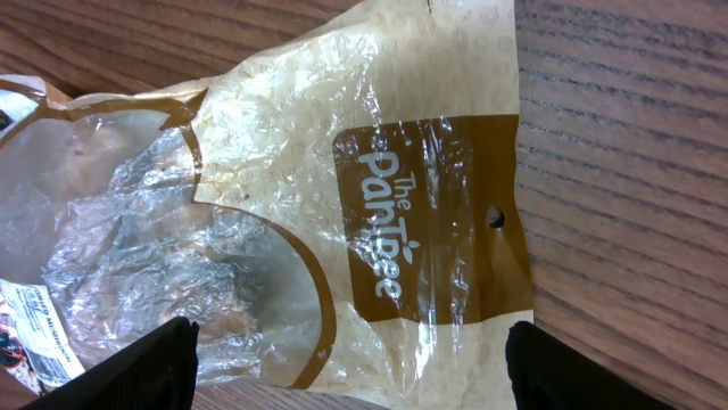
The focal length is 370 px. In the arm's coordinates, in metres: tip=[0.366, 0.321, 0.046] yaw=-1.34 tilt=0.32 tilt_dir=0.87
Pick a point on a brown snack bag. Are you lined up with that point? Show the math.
Brown snack bag: at (339, 146)
Going straight down, the gripper lands at: (381, 281)
Offset right in the image ≈ -0.015 m
Offset up in the image ≈ 0.048 m
Image right, in the arm's axes = (cos(yaw), sin(yaw)) = (cos(-1.34), sin(-1.34)) = (0.229, -0.973)
Image up, in the arm's axes = (-sin(yaw), cos(yaw)) = (0.973, 0.229)
Move = offset right × image right + offset up × image up = -0.015 × (0.229, -0.973) + 0.048 × (0.973, 0.229) = (0.043, 0.026) m
Goal = tip + move = (0.366, 0.321) + (0.043, 0.026) = (0.409, 0.347) m
Length of the move = √(0.043² + 0.026²) = 0.050 m
Lined up (within 0.02 m)? 0.050 ≥ 0.02, so no
